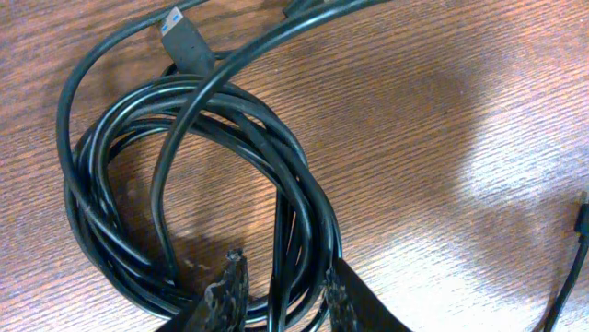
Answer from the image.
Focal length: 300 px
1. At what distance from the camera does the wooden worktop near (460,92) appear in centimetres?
The depth of the wooden worktop near (460,92) is 14.8 cm.
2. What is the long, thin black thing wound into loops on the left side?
It is a coiled black cable.
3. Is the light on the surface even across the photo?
No, there is a bright glare toward the lower right, while the left side is darker.
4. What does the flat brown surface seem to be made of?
Wood, or a wood-look material
